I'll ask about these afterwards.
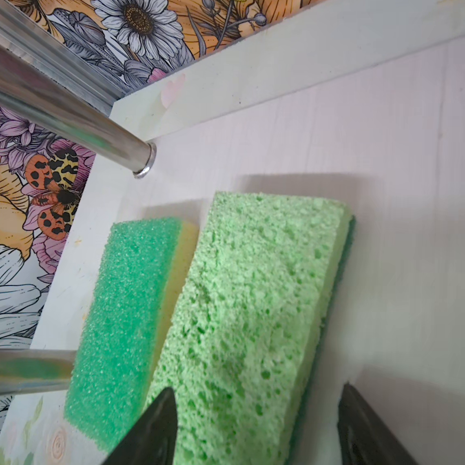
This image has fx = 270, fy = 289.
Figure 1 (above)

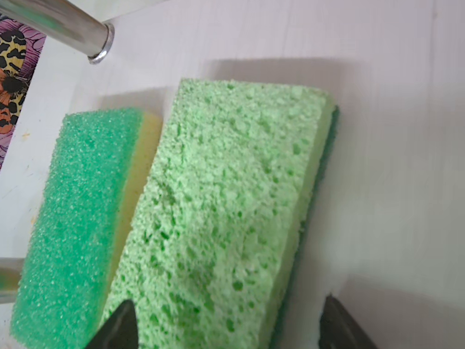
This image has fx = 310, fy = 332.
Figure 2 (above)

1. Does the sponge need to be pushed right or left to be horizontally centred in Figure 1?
right
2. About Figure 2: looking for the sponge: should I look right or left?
left
